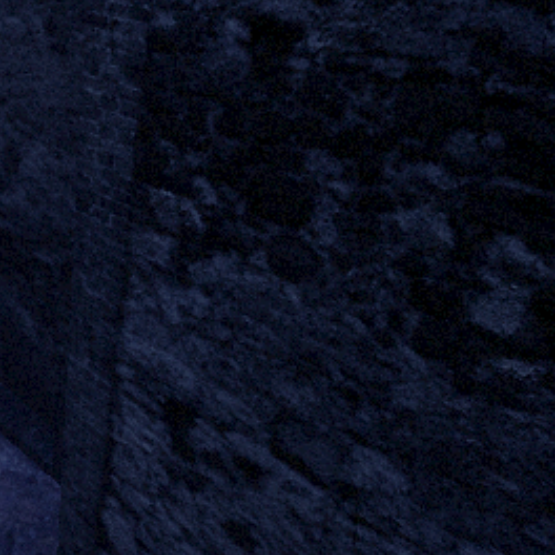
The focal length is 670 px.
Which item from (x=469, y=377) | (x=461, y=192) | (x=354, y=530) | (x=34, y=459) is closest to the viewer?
(x=461, y=192)

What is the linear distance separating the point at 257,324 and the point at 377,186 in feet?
2.86

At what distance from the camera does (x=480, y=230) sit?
2433 millimetres

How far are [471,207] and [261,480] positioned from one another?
66.1 inches

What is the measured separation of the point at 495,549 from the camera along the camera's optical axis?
2.72m

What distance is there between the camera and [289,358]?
9.99 ft

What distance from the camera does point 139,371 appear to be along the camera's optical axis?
3690 millimetres

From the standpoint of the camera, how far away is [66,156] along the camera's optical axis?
4.72m

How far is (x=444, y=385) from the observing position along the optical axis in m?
2.66

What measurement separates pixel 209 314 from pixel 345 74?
129cm

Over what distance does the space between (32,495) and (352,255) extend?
15.1 feet

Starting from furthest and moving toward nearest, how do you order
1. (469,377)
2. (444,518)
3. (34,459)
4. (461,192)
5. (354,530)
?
1. (34,459)
2. (354,530)
3. (444,518)
4. (469,377)
5. (461,192)

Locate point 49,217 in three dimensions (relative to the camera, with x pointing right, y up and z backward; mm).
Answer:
(-1805, 471, -5048)

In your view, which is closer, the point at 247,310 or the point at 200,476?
the point at 247,310

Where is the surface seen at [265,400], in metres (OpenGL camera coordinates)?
(-0.08, -0.57, -3.19)

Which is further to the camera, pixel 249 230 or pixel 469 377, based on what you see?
pixel 249 230

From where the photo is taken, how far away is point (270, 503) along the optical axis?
3.35 metres

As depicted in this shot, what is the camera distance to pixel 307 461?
3135 mm

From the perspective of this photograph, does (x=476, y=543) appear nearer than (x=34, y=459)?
Yes

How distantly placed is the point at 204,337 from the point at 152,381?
0.54 meters

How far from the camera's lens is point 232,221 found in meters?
3.03

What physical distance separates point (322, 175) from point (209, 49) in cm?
75

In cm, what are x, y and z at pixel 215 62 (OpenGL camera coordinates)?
(-28, 92, -286)
